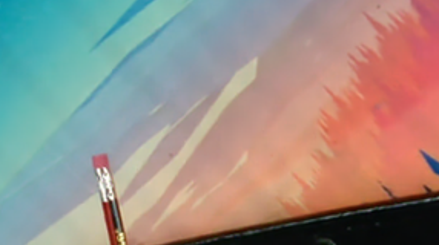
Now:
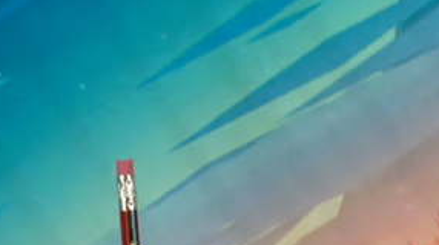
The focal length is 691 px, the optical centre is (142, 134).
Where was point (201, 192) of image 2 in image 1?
[126, 81]
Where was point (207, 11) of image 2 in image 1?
out of view
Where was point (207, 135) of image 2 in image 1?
[122, 27]
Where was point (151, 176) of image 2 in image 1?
[77, 78]
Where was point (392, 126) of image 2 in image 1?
out of view
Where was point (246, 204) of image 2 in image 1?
[170, 84]
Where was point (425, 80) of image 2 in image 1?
out of view
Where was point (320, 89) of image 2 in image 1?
out of view
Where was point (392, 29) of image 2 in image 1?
out of view
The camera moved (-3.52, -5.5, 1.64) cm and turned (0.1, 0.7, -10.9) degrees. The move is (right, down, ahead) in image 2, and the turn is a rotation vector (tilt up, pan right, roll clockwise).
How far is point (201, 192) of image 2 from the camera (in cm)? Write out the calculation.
In image 1: (126, 81)
Lens distortion: small
Corrected for the turn = (126, 81) rotated by (-0.1, -0.7, 10.9) degrees = (128, 79)
Parallax in y = 79 - 192 = -113 px
Pixels from centre = 79 - 134 = -55 px
Depth = (focal length * move down - pixels from centre * move ahead) / parallax = (691 * (-5.5) - (-55) * 1.64) / (-113) = (-3800.5 - (-90.2)) / (-113) = -3710.3 / (-113) = 32.8 cm
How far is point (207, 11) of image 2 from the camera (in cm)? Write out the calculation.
In image 1: out of view, so can't triangulate
Depth by eye: about 32.8 cm
